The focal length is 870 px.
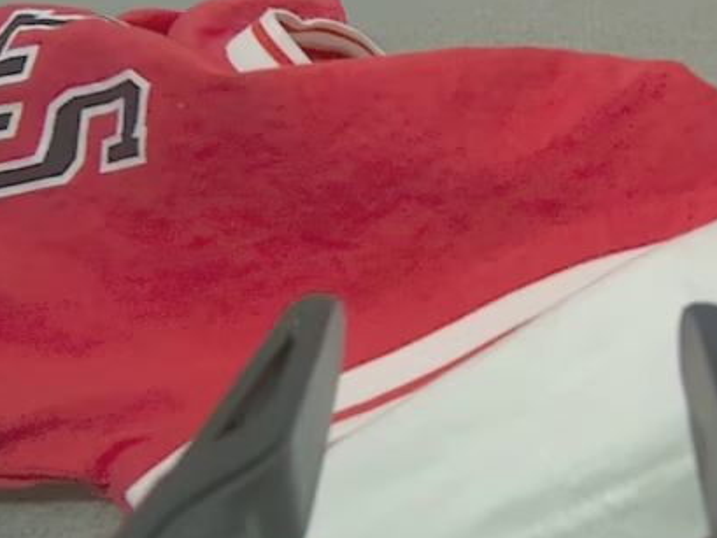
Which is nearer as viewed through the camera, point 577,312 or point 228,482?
point 228,482

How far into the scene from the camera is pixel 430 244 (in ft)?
0.669

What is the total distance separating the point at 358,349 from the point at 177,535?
0.389ft

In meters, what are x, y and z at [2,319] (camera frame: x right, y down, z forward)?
(-0.081, 0.012, 0.218)

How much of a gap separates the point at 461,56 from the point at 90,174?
0.091m

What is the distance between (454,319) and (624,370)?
0.145 feet

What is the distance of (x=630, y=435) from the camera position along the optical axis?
15.0cm

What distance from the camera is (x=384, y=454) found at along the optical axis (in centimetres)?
16.3

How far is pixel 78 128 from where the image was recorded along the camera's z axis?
0.219 metres

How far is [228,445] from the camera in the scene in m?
0.087

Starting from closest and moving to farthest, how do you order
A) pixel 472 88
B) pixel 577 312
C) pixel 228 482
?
pixel 228 482
pixel 577 312
pixel 472 88

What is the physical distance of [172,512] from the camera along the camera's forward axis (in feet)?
0.262

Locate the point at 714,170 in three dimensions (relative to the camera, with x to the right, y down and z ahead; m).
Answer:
(0.086, -0.024, 0.199)

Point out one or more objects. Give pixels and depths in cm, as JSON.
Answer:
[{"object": "white sleeve", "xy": [598, 500], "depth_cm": 14.7}]

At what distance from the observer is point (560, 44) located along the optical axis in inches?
12.52

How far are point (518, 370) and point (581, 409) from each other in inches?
0.63

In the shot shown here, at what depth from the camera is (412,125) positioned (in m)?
0.198
